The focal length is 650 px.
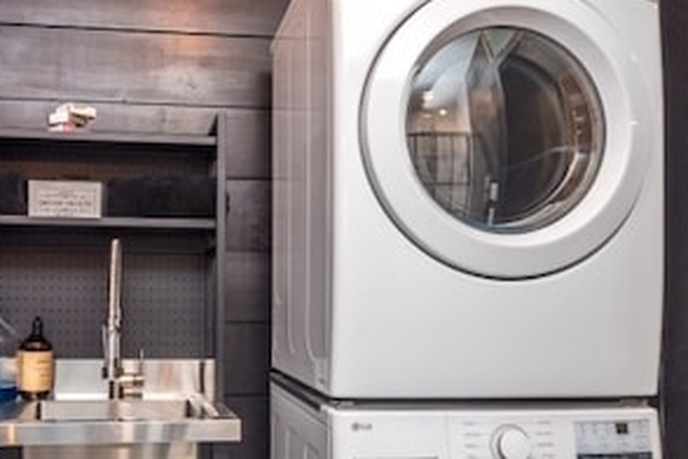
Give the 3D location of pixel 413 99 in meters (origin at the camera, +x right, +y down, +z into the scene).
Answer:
(0.11, -0.23, 1.27)

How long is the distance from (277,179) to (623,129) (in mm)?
746

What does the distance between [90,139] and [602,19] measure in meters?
1.08

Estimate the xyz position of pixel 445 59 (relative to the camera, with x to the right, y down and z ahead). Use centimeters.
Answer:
(17, -31, 129)

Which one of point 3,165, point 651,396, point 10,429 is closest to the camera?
point 10,429

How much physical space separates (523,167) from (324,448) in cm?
66

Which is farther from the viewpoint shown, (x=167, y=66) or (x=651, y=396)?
(x=167, y=66)

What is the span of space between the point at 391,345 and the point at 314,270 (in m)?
0.22

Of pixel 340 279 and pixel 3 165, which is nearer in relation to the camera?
pixel 340 279

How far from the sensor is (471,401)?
122cm

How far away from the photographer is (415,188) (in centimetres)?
117

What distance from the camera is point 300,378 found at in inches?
54.9

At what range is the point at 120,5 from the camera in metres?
1.79

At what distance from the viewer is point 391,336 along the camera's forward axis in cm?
116

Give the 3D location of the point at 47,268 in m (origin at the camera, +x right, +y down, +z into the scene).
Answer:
(-0.80, 0.10, 1.62)

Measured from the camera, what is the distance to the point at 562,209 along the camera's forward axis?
128 cm

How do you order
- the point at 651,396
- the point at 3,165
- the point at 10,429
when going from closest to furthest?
1. the point at 10,429
2. the point at 651,396
3. the point at 3,165

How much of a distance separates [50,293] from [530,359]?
1.18 meters

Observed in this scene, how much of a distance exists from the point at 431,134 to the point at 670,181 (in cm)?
44

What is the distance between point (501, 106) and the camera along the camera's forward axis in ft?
4.45

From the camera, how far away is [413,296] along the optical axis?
3.83 feet

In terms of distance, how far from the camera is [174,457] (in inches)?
53.9

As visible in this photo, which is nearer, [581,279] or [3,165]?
[581,279]
